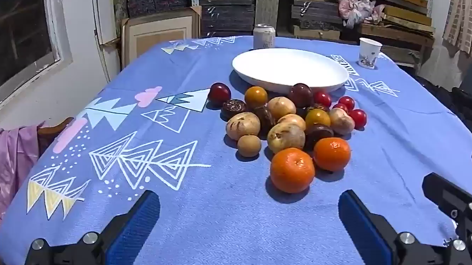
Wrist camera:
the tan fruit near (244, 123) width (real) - 1.8 inches
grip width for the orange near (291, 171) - 1.8 inches
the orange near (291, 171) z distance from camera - 8.1 inches
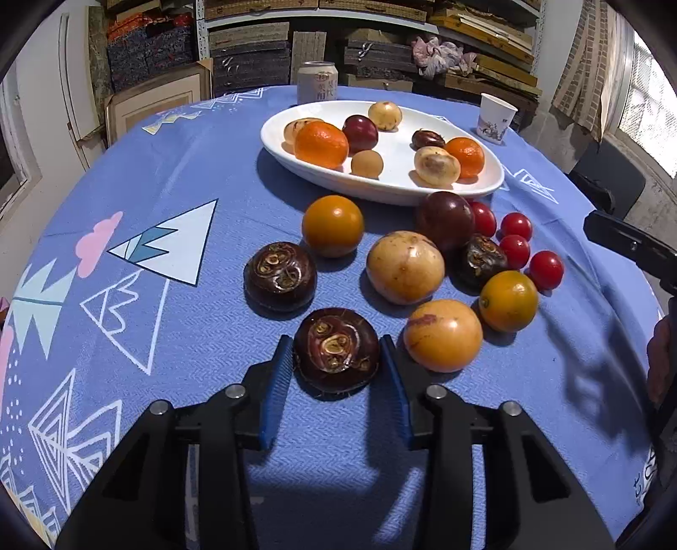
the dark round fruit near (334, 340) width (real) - 1.5 inches
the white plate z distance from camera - 6.2 inches
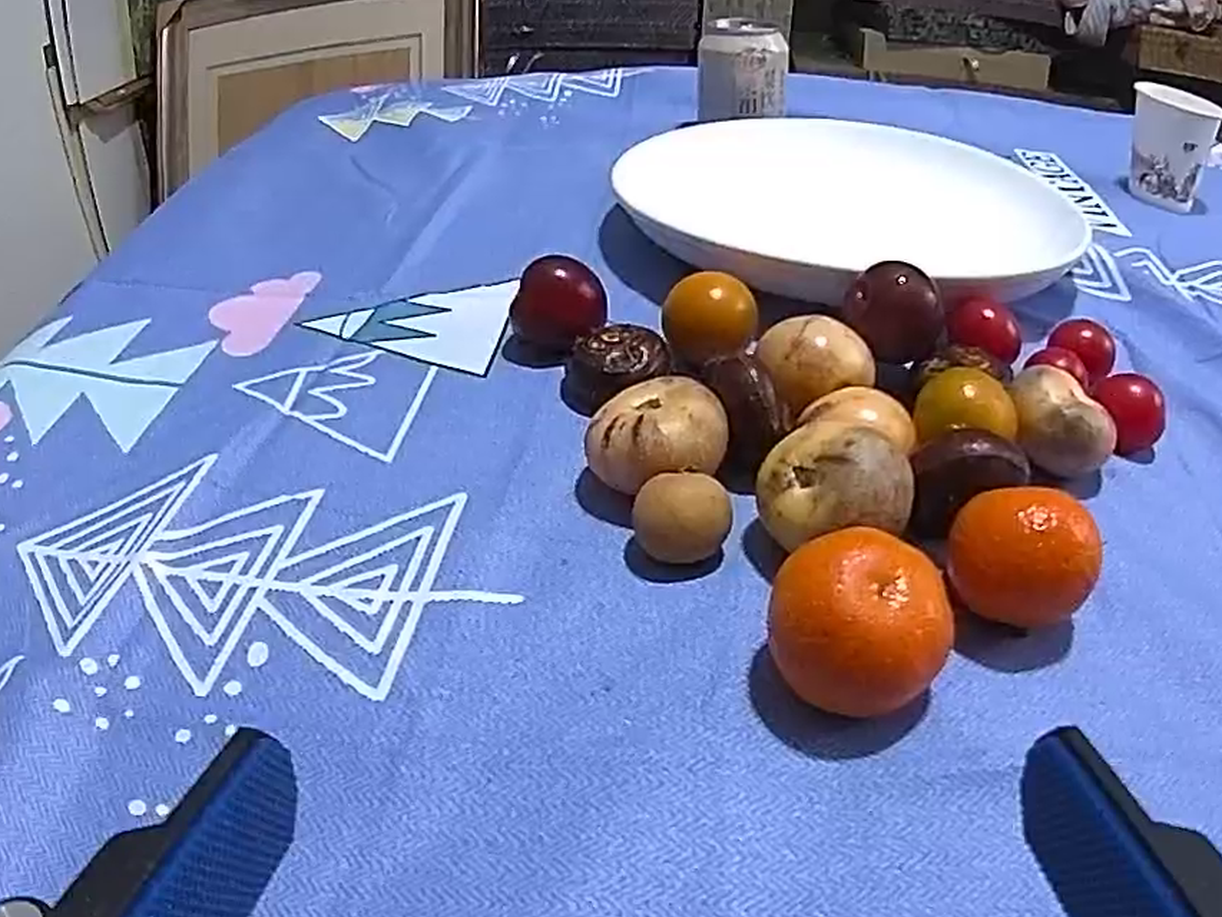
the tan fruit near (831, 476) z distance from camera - 9.7 inches
